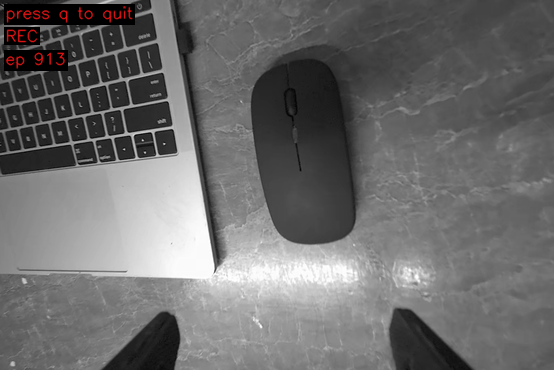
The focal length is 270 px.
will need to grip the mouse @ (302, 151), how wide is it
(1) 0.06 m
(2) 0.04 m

(1)

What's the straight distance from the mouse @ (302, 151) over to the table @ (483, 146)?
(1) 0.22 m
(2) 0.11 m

(2)

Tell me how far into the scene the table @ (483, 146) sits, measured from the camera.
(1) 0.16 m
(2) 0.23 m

(1)

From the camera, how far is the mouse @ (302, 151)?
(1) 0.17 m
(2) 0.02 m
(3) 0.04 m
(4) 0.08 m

(1)

